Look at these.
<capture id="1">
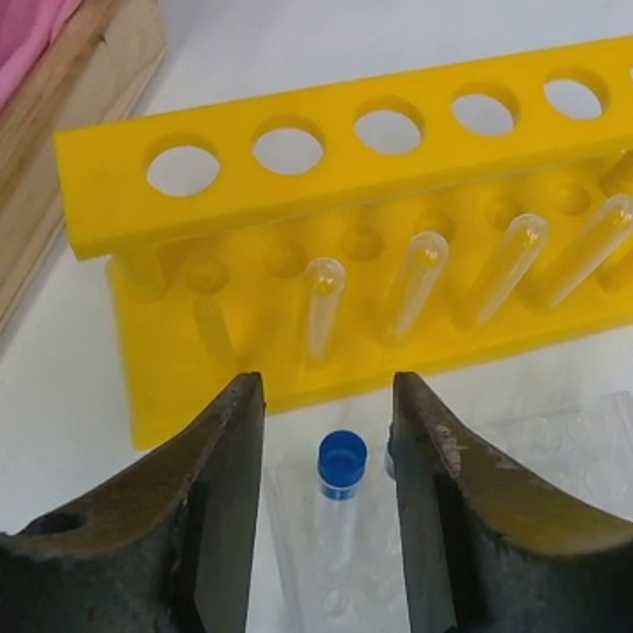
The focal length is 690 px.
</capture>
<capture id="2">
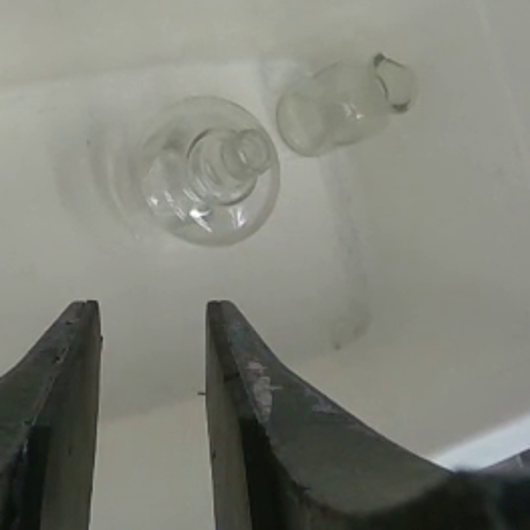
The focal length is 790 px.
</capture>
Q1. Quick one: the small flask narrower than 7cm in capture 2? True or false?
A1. True

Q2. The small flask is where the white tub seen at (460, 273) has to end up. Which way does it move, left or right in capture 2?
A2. Left

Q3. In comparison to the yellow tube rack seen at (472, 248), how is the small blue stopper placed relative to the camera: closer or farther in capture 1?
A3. Closer

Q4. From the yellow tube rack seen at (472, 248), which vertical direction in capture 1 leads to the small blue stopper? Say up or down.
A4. Down

